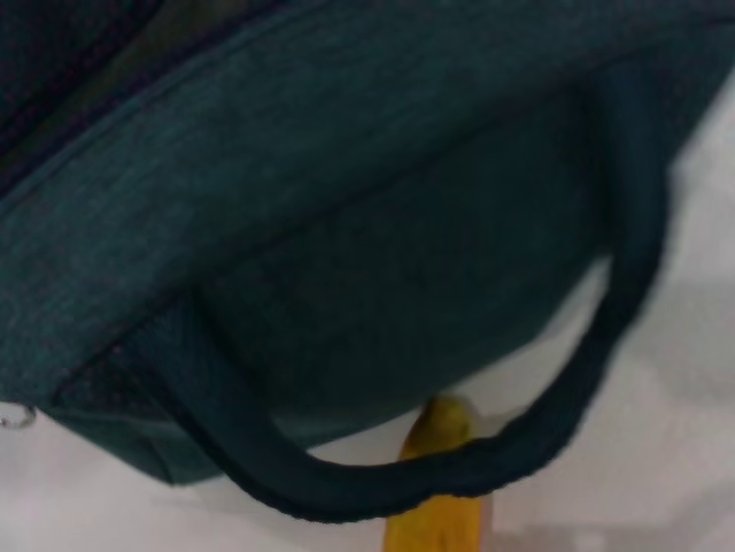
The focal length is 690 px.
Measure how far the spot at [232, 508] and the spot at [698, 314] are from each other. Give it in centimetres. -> The estimated distance from the spot at [698, 314] to the spot at [232, 508] is 22.2 cm.
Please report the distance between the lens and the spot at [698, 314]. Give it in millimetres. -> In camera coordinates, the spot at [698, 314] has a depth of 297 mm.
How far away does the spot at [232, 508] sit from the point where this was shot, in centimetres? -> In this image, the depth of the spot at [232, 508] is roughly 31.9 cm.
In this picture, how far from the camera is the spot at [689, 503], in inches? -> From the viewpoint of this photo, the spot at [689, 503] is 10.9 in away.
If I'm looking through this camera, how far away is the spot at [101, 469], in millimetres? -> Measured from the camera, the spot at [101, 469] is 329 mm away.
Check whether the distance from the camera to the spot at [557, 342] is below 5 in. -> No
